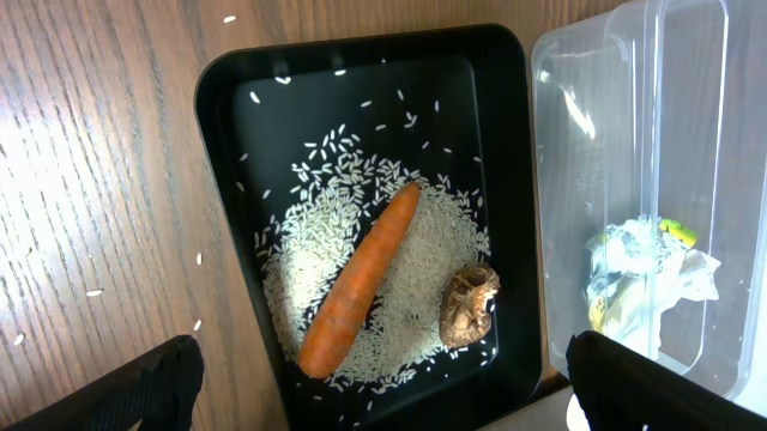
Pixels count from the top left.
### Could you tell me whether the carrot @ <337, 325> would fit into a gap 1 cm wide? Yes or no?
No

